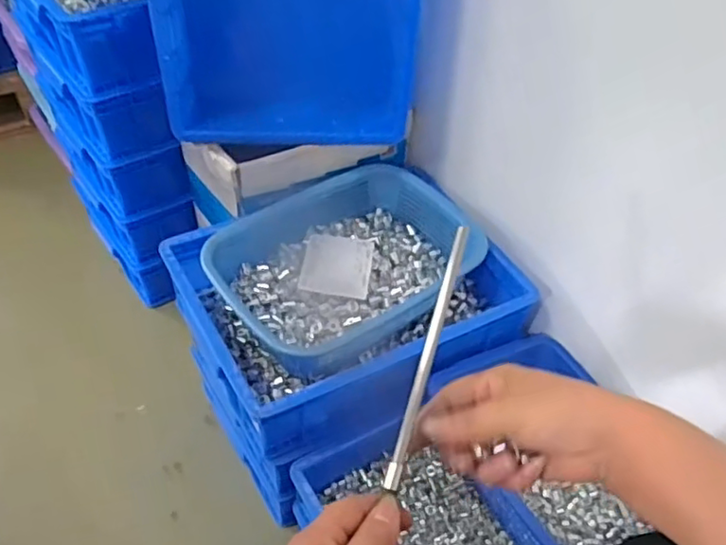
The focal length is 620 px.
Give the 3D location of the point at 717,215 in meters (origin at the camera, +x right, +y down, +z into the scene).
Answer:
(0.359, -0.054, 0.647)

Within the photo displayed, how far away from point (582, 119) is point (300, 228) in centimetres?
39.2

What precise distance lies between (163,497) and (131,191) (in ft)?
1.57

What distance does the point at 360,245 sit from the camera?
865mm

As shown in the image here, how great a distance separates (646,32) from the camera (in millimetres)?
660

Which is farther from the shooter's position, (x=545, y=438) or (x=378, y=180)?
(x=378, y=180)

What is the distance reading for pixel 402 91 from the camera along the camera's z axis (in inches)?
32.64

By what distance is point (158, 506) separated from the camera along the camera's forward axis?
0.89 meters

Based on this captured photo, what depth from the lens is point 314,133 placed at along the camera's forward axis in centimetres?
88.3

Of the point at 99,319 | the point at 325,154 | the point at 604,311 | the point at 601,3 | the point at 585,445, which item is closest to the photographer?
the point at 585,445

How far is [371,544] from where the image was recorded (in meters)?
0.34

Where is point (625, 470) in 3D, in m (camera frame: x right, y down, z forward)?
(0.156, 0.118, 0.361)

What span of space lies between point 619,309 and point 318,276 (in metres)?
0.39

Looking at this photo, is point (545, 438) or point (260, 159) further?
point (260, 159)

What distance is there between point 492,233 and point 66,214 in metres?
1.03

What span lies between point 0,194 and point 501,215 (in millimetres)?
1145

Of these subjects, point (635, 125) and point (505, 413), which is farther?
point (635, 125)

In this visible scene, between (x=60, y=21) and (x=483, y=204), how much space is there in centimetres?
59.5

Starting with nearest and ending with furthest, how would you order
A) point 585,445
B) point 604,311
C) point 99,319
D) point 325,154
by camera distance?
point 585,445, point 604,311, point 325,154, point 99,319

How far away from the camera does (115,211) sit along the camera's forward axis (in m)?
1.04

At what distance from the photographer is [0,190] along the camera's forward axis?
142.6 cm

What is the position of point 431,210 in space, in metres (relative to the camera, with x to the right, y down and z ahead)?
(0.099, -0.085, 0.929)

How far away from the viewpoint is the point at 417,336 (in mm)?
827
